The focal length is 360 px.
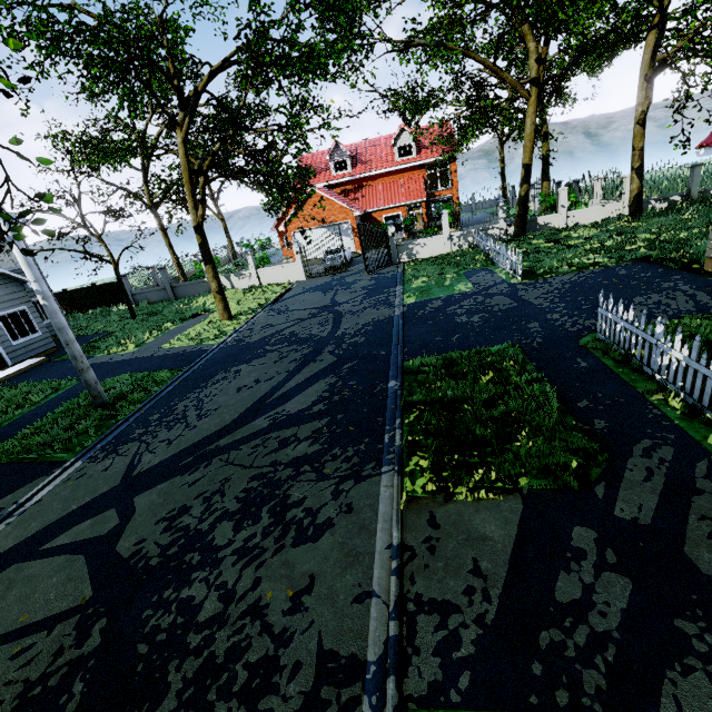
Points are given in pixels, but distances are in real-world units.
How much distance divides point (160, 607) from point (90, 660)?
72 cm

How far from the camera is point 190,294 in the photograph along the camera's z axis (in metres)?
25.5

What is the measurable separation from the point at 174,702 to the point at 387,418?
477 centimetres

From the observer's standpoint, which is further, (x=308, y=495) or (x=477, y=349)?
(x=477, y=349)

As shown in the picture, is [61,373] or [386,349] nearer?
[386,349]

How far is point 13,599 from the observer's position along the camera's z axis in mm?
4730

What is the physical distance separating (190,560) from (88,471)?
4.15 m

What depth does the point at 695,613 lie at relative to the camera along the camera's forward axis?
121 inches

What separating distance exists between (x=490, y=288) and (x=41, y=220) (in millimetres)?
12541

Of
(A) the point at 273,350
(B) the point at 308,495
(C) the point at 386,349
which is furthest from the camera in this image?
(A) the point at 273,350

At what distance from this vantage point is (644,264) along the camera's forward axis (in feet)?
39.2

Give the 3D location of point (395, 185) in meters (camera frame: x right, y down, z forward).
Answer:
(3.63, -15.68, 32.69)

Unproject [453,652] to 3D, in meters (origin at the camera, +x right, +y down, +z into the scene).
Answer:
(0.89, 2.70, 3.24)

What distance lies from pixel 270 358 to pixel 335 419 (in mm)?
4732

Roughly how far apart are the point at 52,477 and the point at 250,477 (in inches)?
179

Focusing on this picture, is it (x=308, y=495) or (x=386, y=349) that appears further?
(x=386, y=349)

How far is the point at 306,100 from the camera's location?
16.5m

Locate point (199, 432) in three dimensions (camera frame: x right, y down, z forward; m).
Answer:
(-3.44, 1.68, 7.84)

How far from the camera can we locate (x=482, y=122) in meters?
21.1

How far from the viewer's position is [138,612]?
4207 millimetres

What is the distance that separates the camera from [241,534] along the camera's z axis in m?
4.99

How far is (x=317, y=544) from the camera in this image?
4605mm

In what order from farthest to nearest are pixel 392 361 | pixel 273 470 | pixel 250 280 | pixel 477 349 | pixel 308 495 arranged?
pixel 250 280
pixel 392 361
pixel 477 349
pixel 273 470
pixel 308 495
